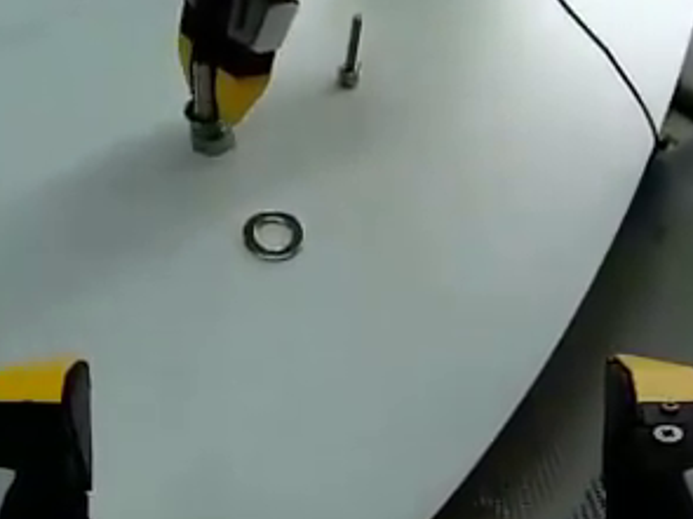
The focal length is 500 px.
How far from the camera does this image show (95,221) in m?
0.263

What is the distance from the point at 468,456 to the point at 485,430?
16 mm

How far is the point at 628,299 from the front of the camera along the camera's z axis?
28.6cm

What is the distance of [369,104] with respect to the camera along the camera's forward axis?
37.0 centimetres

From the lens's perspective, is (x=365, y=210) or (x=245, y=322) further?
(x=365, y=210)

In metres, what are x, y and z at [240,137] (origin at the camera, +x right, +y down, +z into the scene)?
(-0.072, -0.082, 0.326)

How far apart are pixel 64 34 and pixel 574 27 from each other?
613mm

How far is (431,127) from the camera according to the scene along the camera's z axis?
14.21 inches

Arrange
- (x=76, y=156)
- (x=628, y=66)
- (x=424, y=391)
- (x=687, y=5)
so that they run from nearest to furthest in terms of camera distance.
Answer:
(x=424, y=391), (x=76, y=156), (x=628, y=66), (x=687, y=5)

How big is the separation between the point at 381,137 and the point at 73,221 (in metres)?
0.216

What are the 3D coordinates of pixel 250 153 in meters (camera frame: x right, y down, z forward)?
(-0.064, -0.069, 0.317)

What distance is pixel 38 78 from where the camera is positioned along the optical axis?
337 millimetres

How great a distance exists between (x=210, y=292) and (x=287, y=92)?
0.189 metres

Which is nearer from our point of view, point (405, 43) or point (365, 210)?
point (365, 210)

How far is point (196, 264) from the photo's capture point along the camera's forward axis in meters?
0.258

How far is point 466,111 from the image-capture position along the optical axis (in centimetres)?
38.4

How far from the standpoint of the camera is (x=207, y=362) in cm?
22.5

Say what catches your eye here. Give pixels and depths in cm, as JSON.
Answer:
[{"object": "washer", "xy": [271, 236], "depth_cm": 27.8}, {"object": "small bolt", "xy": [353, 52], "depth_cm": 36.4}]
